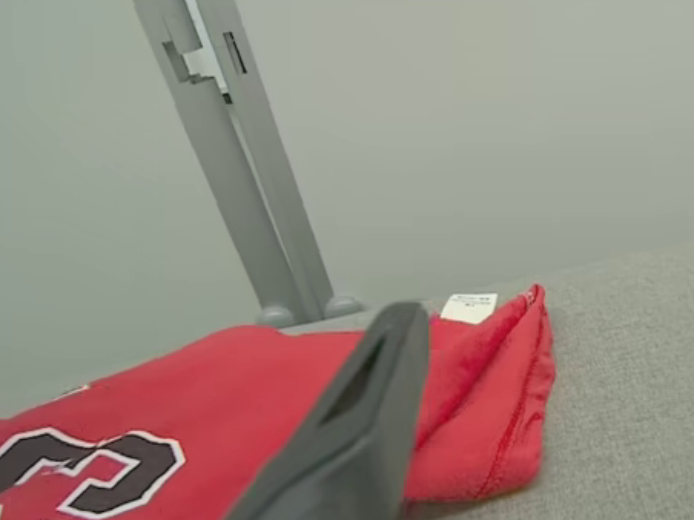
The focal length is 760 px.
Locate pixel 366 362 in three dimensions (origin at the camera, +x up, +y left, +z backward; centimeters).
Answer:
(-1.3, -0.3, -9.9)

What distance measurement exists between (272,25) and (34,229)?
0.307 m

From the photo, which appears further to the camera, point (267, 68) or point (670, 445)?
point (267, 68)

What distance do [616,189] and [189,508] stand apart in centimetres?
53.5

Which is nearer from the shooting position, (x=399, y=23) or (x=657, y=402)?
(x=657, y=402)

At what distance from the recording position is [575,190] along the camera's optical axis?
707 mm

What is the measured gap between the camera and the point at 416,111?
698 millimetres

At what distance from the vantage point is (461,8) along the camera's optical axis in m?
0.653

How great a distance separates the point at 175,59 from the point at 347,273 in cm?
24.7

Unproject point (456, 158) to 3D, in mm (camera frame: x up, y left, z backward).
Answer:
(95, -102, -711)

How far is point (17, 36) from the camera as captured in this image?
727 mm

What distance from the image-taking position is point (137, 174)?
76.8 centimetres

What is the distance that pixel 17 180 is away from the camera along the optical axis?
2.582 feet

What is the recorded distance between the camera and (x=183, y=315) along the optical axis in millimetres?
828

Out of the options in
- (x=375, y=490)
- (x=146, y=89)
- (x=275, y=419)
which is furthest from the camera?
(x=146, y=89)

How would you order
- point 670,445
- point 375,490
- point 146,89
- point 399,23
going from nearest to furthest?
1. point 375,490
2. point 670,445
3. point 399,23
4. point 146,89

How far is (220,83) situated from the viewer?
0.718 meters

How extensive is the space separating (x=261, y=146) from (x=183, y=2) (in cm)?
13.5

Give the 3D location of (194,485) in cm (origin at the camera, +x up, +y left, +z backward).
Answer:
(-8.4, 5.4, -30.7)

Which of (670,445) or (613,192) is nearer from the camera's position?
(670,445)

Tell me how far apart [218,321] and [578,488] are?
1.933 feet

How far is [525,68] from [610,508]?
1.594ft

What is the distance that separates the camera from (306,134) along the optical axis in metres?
0.724
